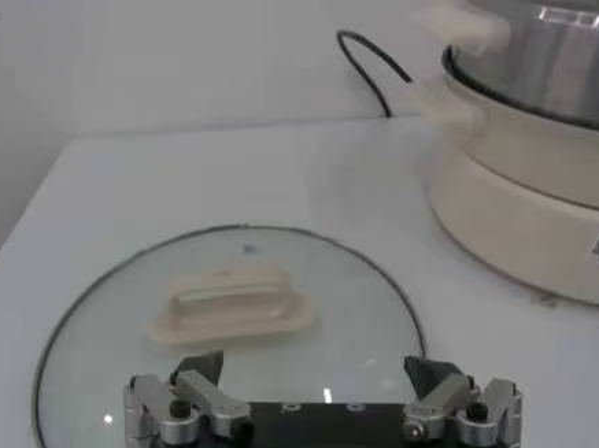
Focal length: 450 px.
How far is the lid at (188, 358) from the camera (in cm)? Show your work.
Real span ≈ 27.9 cm
Opposite edges: (34, 416), (392, 282)
Span in pixels = √((392 - 34)² + (416 - 282)²) = 382 px
Distance = focal length × real span / span in pixels = 450 × 27.9 / 382 = 32.9 cm
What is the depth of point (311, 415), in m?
0.16
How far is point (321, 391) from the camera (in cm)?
30.4
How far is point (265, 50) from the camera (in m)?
0.58
